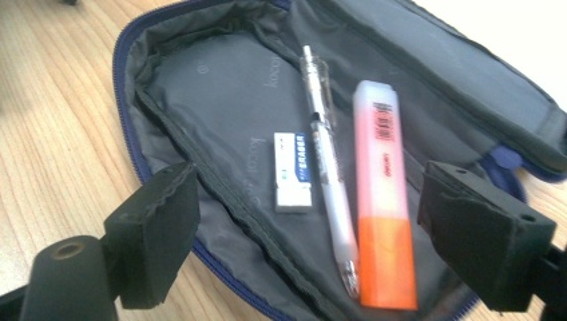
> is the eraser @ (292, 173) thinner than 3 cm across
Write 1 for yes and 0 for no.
1
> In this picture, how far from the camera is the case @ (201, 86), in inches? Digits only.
7.1
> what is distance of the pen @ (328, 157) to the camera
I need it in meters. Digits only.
0.159
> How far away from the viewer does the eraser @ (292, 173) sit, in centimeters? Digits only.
15.6
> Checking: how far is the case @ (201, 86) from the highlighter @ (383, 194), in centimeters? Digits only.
12.3
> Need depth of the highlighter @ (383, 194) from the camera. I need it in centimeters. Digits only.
14.3
